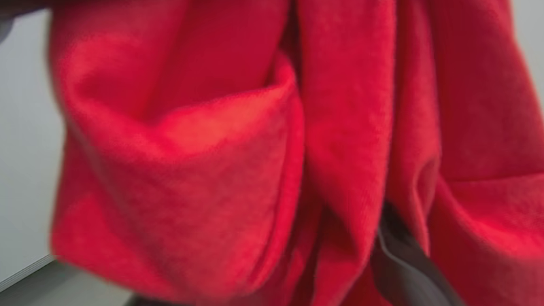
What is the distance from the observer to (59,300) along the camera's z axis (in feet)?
1.812

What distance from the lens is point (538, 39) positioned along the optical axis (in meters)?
0.400

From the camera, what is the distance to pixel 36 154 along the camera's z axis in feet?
1.525

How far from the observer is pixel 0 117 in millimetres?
416

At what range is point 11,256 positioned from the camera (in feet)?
1.623

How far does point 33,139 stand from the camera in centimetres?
45.5

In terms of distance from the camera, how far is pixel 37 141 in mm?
459
